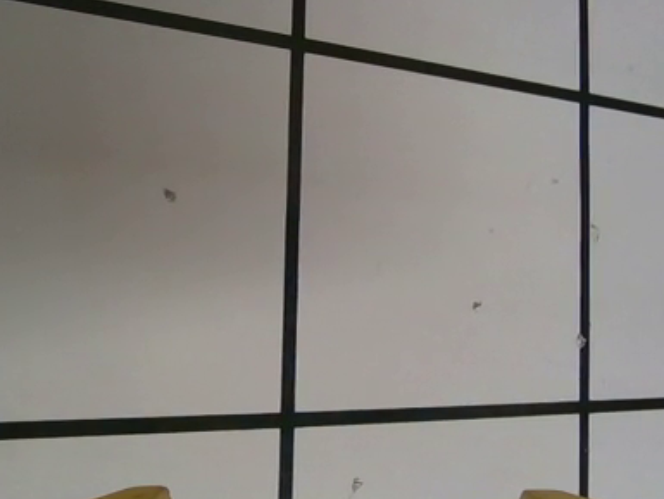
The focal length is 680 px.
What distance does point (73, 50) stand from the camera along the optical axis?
0.163 meters

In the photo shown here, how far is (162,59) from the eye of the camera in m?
0.171

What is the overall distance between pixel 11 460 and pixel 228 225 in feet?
0.242

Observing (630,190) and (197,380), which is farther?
(630,190)

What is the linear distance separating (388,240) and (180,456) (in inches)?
3.13

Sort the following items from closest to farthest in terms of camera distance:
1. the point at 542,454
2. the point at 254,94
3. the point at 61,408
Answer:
the point at 61,408, the point at 254,94, the point at 542,454

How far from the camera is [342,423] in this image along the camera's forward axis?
0.182 metres

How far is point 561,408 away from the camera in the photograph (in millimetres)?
211

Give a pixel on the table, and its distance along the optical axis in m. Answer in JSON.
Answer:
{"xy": [80, 201], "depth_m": 0.161}

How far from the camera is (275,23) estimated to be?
0.603ft

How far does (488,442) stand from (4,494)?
13.0 cm

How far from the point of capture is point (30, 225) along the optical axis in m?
0.156

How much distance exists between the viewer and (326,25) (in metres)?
0.190

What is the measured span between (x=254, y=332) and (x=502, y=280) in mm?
79

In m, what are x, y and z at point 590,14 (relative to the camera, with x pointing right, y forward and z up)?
(0.086, 0.228, 0.078)

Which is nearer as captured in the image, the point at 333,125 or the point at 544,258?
the point at 333,125

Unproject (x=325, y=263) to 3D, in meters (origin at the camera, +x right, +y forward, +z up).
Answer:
(-0.002, 0.184, -0.004)

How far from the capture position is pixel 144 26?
0.170m
